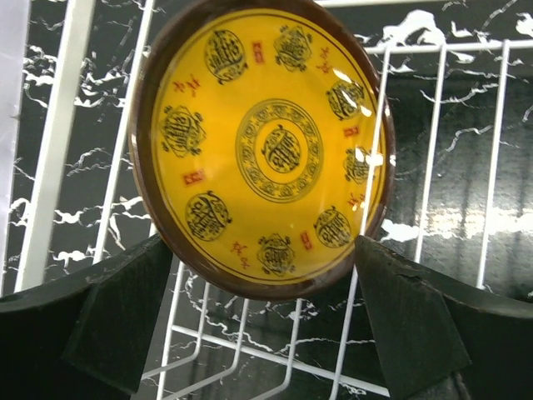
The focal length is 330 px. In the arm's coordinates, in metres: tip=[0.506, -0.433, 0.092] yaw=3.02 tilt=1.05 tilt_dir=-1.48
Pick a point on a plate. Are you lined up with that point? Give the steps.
Plate: pixel (252, 122)
Going straight down, the gripper lands at: (277, 246)
Error right in the picture ≈ -0.007 m
Error up in the picture ≈ 0.061 m
Picture right, in the arm's axes = (cos(yaw), sin(yaw)) = (cos(3.02), sin(3.02)) = (-0.993, 0.121)
Picture up, in the arm's axes = (-sin(yaw), cos(yaw)) = (-0.121, -0.993)
Move = error right × picture right + error up × picture up = -0.007 × (-0.993, 0.121) + 0.061 × (-0.121, -0.993) = (0.000, -0.061) m
Target = tip + move = (0.506, -0.433) + (0.000, -0.061) = (0.506, -0.494) m
Distance to move = √(0.000² + (-0.061)²) = 0.061 m
Lined up (within 0.02 m)? 0.061 ≥ 0.02, so no
